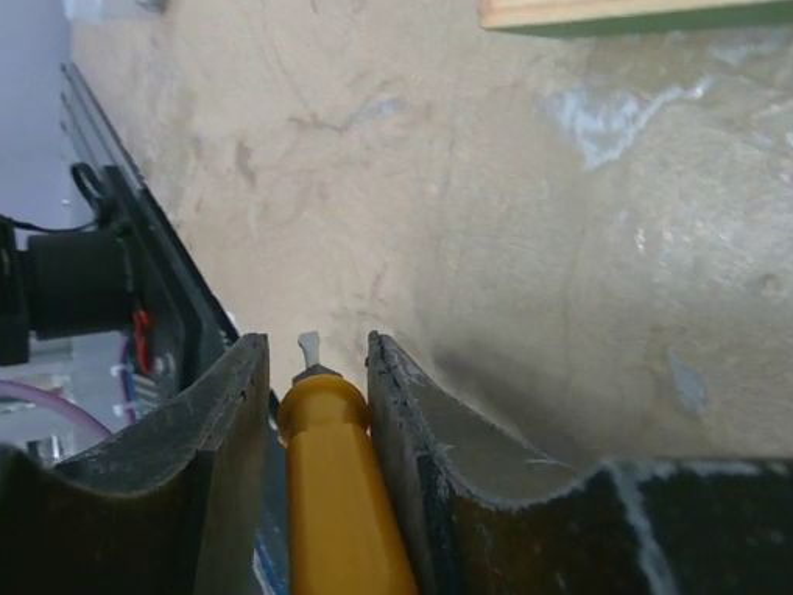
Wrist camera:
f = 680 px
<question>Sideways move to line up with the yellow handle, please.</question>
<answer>Right by 0.2 inches</answer>
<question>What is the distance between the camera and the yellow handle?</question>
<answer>Approximately 3.4 inches</answer>
